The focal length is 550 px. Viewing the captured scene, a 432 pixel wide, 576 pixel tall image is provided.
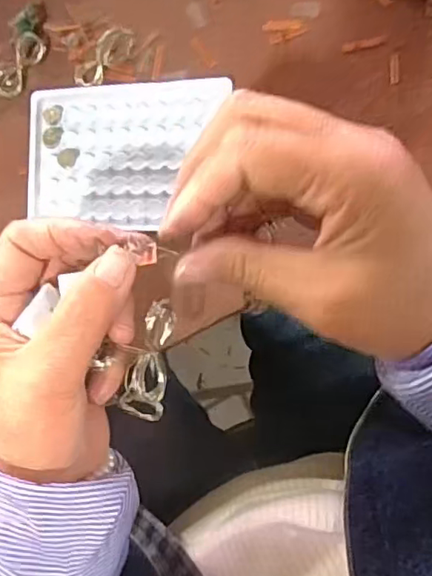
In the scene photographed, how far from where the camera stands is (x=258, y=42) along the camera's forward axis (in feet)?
1.254

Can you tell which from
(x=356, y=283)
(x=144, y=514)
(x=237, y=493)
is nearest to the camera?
(x=356, y=283)

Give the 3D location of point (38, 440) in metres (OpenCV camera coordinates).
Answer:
(-0.077, 0.066, 0.221)

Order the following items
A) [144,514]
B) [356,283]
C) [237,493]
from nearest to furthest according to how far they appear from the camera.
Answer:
1. [356,283]
2. [144,514]
3. [237,493]

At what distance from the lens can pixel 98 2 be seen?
396 millimetres

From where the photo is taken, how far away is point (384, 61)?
37.9 centimetres

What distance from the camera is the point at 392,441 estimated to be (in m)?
0.365

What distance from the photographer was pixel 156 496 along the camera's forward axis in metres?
0.555

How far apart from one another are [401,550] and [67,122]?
321 millimetres

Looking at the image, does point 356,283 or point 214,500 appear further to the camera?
point 214,500

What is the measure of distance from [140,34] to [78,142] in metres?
0.081

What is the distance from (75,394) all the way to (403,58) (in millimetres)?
293

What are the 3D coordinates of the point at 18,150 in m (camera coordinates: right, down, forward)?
(-0.133, -0.089, 0.368)

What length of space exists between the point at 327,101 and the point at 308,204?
0.191 meters

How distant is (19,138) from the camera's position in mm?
370

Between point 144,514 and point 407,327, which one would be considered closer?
point 407,327

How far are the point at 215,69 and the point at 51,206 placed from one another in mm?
136

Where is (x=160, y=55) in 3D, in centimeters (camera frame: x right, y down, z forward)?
(-4.0, -14.7, 38.4)

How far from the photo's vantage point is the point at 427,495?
0.281 m

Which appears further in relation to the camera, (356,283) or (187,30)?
(187,30)

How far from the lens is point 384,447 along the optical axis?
36.1 centimetres

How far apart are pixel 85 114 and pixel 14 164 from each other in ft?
0.189

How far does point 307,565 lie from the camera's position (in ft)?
0.943
